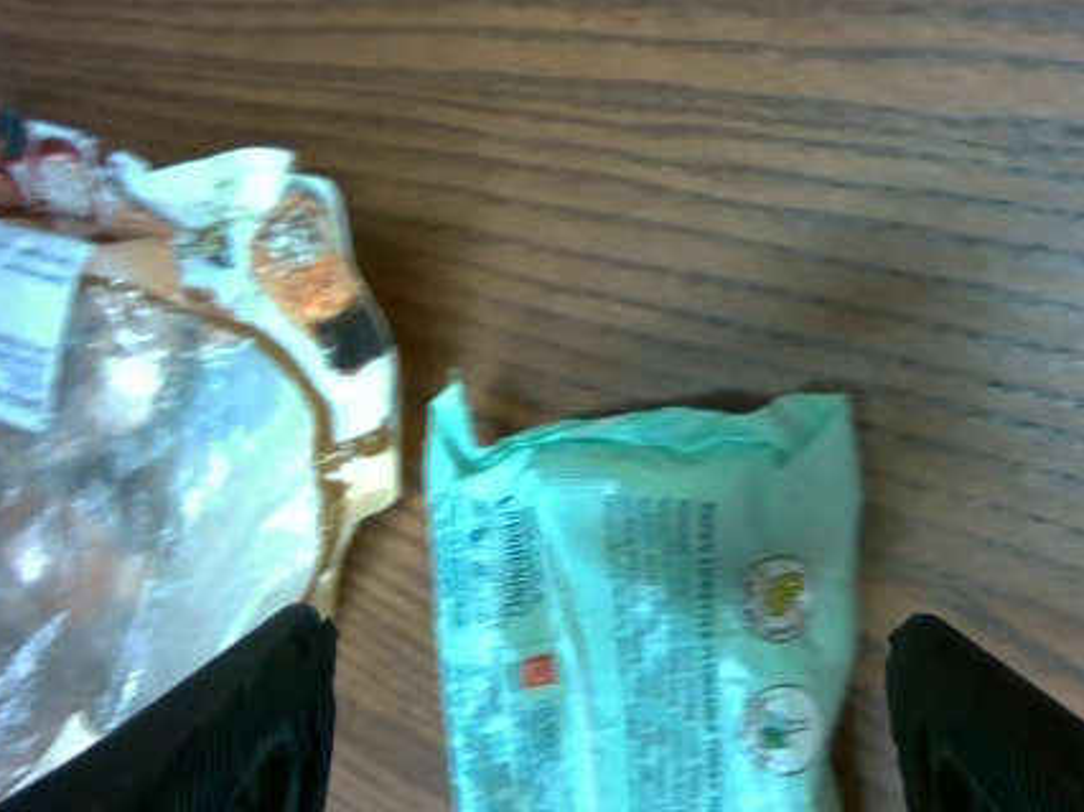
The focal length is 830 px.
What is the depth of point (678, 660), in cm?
12.3
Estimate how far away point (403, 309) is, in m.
0.17
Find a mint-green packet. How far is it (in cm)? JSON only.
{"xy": [645, 533], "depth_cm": 12.3}
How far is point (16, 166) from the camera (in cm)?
18.3
